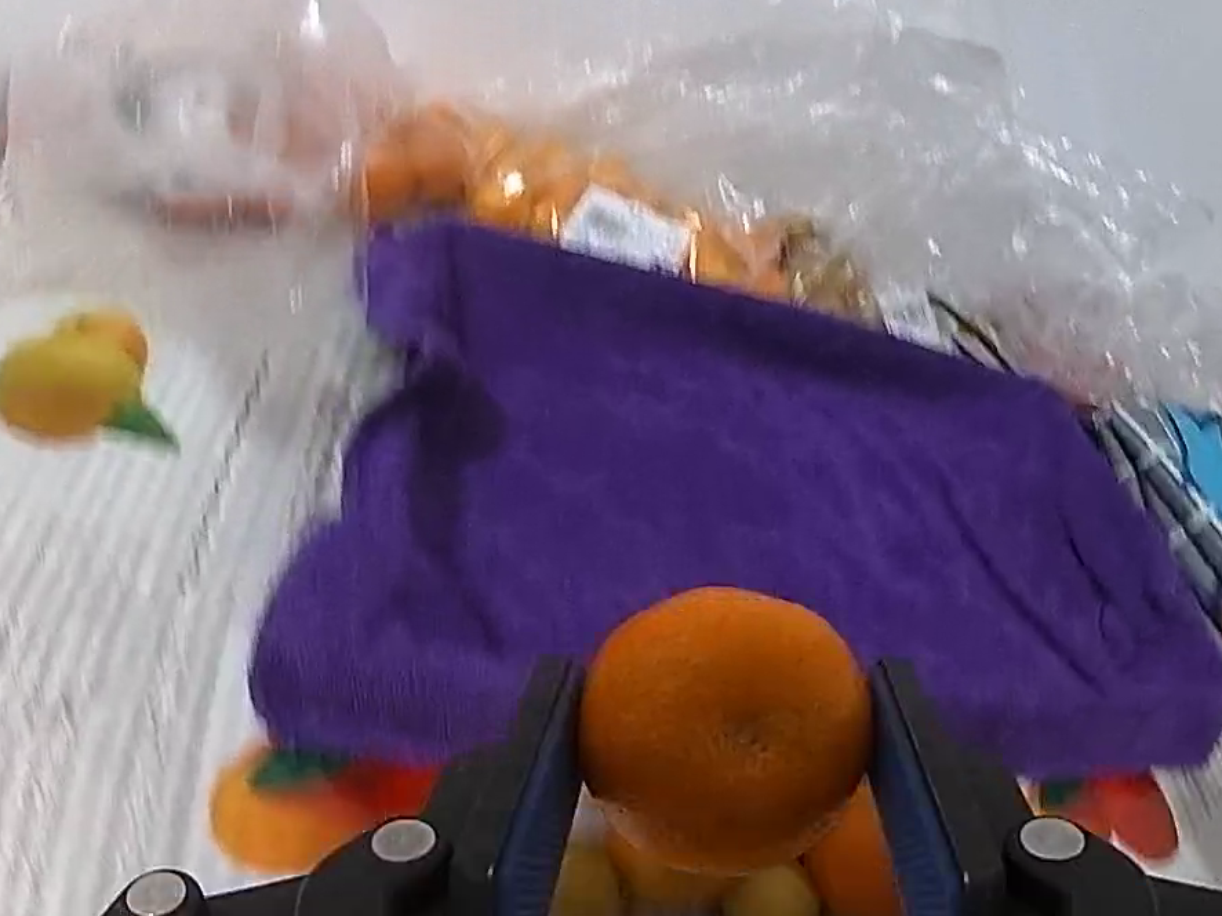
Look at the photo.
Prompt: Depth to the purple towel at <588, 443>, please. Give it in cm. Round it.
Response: 30

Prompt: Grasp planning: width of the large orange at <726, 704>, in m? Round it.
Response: 0.04

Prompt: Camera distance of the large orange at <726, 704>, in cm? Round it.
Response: 10

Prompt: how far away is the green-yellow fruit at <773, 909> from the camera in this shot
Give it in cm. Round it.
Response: 18

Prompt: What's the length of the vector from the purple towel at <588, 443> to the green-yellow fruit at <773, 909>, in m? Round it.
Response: 0.18

